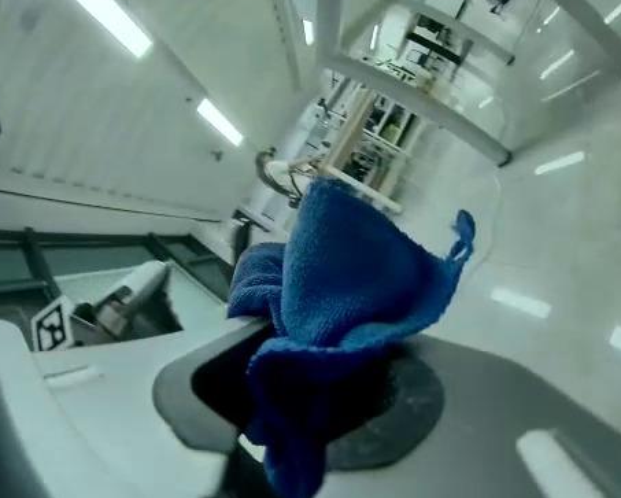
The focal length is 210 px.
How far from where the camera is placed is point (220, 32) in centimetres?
155.4

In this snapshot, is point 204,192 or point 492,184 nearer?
point 492,184

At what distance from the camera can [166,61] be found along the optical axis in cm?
134.2

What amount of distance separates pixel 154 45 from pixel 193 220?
267.4 centimetres

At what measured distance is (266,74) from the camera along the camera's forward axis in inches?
109.34

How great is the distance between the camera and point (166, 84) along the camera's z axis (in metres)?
1.548

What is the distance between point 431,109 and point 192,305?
248.9cm

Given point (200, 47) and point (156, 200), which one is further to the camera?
point (156, 200)

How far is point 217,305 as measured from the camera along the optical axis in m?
2.322

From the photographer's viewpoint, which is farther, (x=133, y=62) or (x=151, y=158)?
(x=151, y=158)

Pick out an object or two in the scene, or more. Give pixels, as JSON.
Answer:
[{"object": "cloth", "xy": [340, 273]}]

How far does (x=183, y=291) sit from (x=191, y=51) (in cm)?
276.8

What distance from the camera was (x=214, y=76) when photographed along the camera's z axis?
2.002 meters

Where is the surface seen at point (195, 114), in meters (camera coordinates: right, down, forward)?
(-1.567, -1.770, 2.195)

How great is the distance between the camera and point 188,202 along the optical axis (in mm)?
3207

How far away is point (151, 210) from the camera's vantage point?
2.386 metres

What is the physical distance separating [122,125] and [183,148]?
995 millimetres

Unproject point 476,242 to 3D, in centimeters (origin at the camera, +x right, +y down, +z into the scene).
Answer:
(53.0, -0.5, 56.8)
